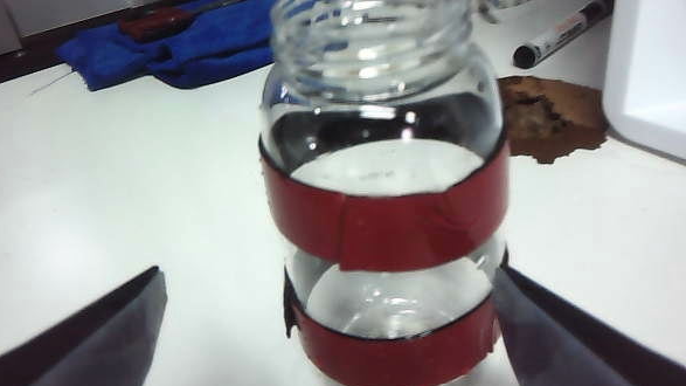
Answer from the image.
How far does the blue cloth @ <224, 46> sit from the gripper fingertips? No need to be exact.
351 millimeters

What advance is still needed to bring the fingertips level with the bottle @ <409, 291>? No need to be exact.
26 millimeters

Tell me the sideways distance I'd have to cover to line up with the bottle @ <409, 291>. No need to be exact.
Right by 30 millimeters

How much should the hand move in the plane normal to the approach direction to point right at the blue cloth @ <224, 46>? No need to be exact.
Left by 72 millimeters, down by 76 millimeters

